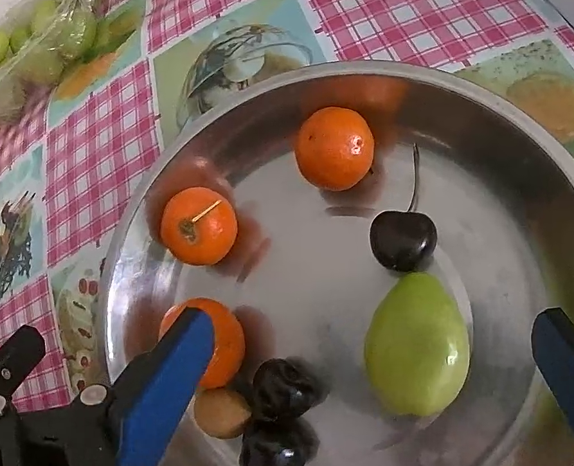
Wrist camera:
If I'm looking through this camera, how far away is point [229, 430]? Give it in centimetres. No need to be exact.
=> 16 centimetres.
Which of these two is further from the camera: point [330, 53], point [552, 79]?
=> Point [330, 53].
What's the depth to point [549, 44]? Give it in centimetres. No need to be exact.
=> 16 centimetres.
